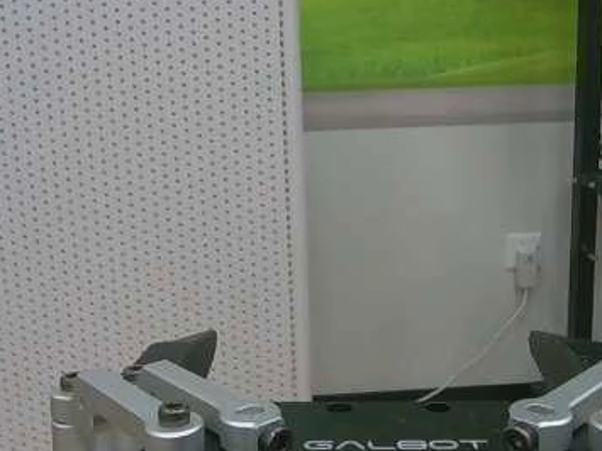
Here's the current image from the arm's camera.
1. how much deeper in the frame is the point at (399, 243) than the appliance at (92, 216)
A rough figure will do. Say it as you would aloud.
Twenty-two inches
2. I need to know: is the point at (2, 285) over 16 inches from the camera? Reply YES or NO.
YES
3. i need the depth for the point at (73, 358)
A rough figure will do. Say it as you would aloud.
Forty inches
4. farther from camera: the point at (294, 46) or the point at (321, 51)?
The point at (321, 51)
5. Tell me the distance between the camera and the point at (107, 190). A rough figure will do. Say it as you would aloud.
Thirty-eight inches
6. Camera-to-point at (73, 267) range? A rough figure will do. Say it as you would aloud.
Thirty-nine inches
